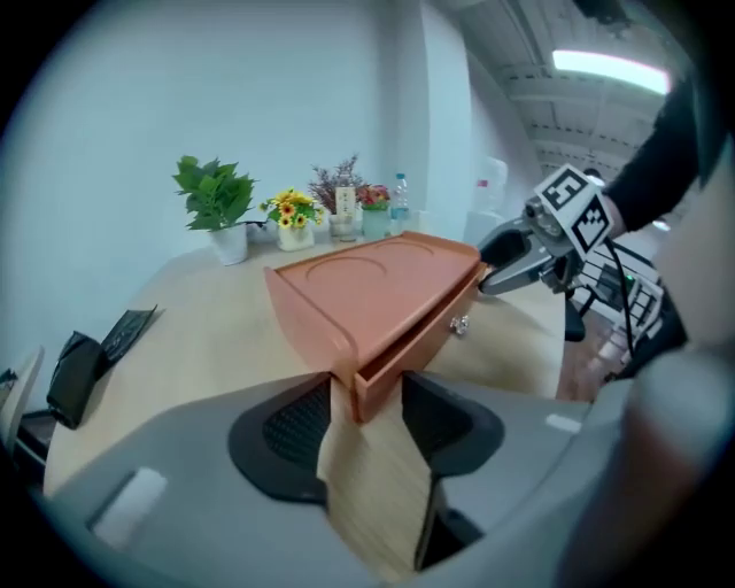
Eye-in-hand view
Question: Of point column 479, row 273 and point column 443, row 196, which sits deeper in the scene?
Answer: point column 443, row 196

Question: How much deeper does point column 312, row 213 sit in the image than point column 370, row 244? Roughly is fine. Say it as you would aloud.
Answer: twenty-one centimetres

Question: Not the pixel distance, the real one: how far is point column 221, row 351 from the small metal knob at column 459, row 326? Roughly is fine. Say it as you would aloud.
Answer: twenty-eight centimetres

